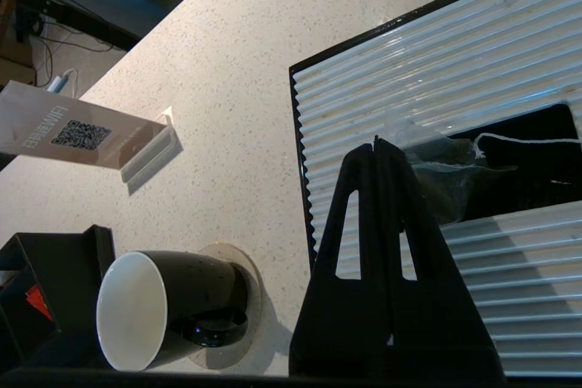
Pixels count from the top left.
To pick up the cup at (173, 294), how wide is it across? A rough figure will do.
8 centimetres
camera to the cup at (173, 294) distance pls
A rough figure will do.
29 centimetres
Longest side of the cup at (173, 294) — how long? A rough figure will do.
12 centimetres
